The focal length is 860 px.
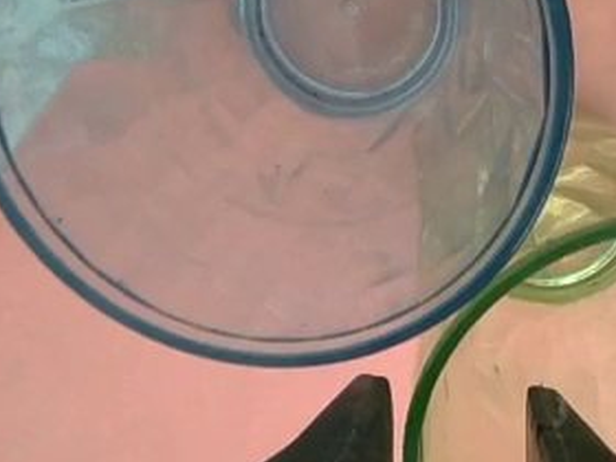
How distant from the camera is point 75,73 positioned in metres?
0.13

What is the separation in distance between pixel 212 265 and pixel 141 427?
18.5 cm

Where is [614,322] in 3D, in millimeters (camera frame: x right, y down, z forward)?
(100, 29, 269)

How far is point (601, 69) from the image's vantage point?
245 mm

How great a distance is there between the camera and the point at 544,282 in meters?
0.26

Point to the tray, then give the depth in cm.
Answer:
[20, 432], 31.0 cm

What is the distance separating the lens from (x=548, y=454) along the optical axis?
102 millimetres

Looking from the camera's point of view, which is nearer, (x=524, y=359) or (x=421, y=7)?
(x=421, y=7)

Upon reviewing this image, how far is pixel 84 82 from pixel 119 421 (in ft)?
0.64

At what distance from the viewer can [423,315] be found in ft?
0.41

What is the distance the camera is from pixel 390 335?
0.13 m

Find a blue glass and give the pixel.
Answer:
(262, 58)

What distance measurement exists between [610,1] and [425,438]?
15.9 cm

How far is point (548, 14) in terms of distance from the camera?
0.11 meters

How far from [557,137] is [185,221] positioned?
5.7cm

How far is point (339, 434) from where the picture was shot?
0.368ft

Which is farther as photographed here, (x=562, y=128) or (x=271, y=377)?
(x=271, y=377)

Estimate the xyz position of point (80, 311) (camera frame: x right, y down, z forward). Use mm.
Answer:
(-72, 26, 292)

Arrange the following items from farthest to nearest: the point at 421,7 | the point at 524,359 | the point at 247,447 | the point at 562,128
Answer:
the point at 247,447 > the point at 524,359 > the point at 421,7 > the point at 562,128
